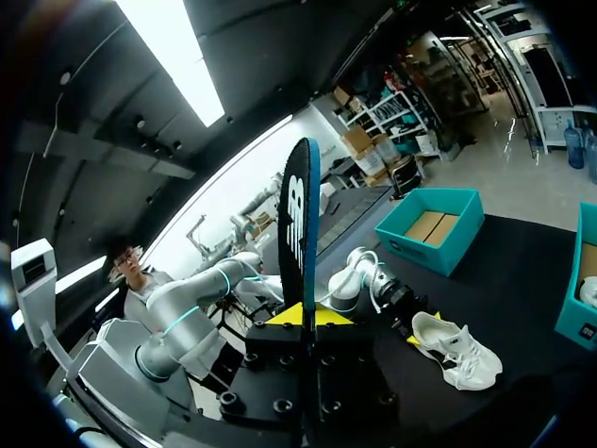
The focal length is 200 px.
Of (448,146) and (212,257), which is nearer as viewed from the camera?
(212,257)

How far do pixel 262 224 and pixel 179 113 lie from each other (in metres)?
3.04

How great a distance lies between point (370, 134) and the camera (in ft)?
13.60

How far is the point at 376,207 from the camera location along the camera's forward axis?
4.630ft

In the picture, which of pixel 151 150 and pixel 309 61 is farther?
pixel 309 61

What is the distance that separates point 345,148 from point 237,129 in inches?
109.32

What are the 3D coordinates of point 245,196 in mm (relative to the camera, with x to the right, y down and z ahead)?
(-1277, -662, 4650)

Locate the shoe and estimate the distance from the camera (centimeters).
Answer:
(457,349), 23.7 centimeters

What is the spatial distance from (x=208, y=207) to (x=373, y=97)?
4391 millimetres

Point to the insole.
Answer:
[297,224]

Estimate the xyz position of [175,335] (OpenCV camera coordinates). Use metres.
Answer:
(-0.273, 0.239, 0.323)

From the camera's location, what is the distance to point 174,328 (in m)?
0.33

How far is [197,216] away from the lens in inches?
178.74

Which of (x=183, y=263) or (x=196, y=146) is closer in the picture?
(x=196, y=146)

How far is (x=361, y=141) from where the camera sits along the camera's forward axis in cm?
258.5

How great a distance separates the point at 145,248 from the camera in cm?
431.5

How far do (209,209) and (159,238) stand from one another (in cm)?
167.8

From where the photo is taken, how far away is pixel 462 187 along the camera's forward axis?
1.81 metres

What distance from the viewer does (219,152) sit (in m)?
4.38
